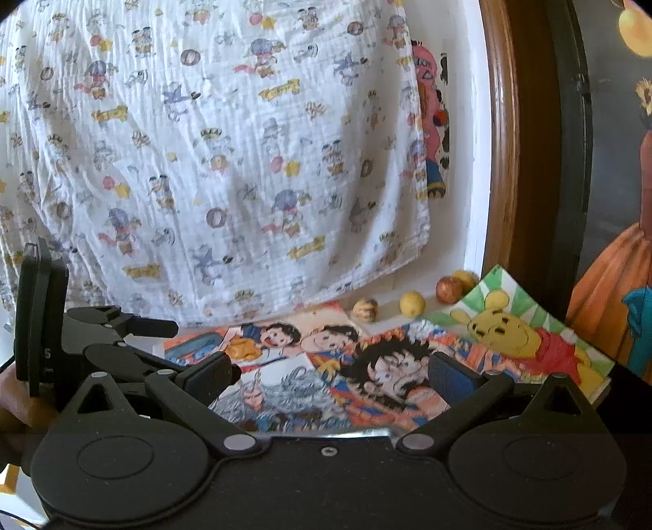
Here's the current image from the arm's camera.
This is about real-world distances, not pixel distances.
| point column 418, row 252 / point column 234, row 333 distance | 44 centimeters |
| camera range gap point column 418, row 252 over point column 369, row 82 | 19 centimeters |
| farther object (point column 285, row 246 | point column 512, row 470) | point column 285, row 246 |
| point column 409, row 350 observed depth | 54 centimeters |
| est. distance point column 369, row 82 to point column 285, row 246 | 35 centimeters |
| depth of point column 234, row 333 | 59 centimeters |
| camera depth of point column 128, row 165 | 41 centimeters |
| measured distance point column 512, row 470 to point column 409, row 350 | 52 centimeters |
